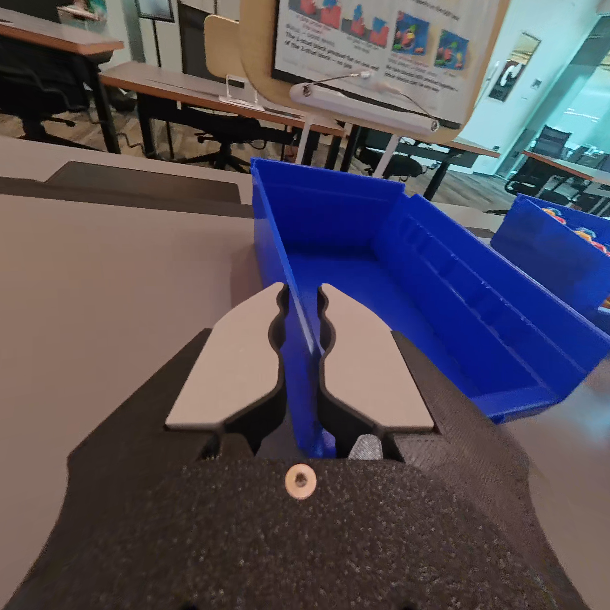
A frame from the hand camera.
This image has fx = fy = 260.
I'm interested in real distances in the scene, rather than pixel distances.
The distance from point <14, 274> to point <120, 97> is 416.0 centimeters.
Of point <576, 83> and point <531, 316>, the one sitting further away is point <576, 83>.
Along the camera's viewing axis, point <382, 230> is 38.0 centimeters out.
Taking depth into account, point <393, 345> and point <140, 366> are 18.9 centimeters apart.
